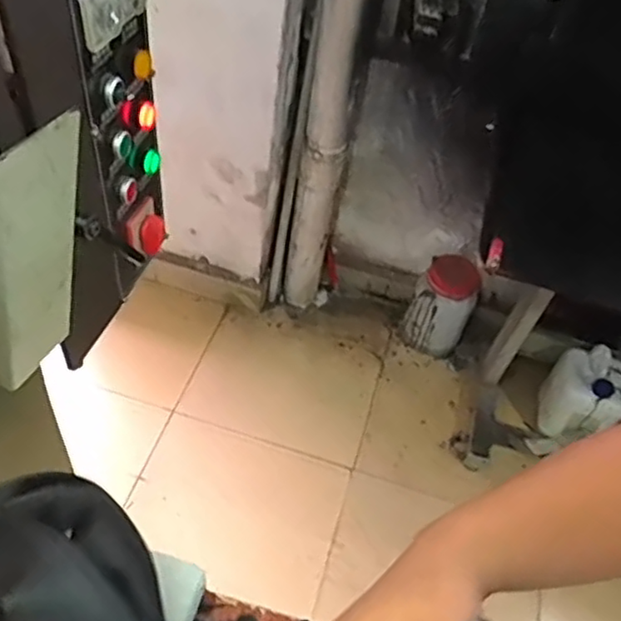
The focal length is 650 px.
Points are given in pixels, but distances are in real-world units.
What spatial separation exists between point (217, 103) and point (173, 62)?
12.8 cm

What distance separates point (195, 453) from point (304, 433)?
286 mm

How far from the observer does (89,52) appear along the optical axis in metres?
0.582

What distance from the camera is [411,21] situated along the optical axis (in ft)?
4.550

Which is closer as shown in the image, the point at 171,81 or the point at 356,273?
the point at 171,81

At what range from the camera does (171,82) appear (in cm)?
147.2

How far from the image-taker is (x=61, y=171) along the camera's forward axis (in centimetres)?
49.0

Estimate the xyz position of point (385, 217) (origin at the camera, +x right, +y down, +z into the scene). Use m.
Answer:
(0.213, -0.262, 1.831)

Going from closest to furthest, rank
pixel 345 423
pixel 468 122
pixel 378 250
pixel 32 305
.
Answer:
pixel 32 305 → pixel 468 122 → pixel 345 423 → pixel 378 250

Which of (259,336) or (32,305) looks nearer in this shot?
(32,305)

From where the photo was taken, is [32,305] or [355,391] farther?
[355,391]

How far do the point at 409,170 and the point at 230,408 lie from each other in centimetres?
78.6

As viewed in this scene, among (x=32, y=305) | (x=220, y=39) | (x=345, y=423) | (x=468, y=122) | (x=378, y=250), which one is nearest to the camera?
(x=32, y=305)

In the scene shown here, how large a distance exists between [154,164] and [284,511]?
43.16 inches

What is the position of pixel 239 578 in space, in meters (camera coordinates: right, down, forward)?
(-0.167, 0.630, 1.521)

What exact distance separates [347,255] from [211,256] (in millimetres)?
420

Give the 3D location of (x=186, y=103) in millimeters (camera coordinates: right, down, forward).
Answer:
(-286, -479, 1501)

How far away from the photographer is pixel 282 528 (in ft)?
5.241

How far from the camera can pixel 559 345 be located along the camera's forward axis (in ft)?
5.884

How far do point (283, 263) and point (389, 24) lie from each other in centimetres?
73.7

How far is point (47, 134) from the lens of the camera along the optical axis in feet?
1.477

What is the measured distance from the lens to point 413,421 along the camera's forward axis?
1.784 metres

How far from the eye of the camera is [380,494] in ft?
5.331
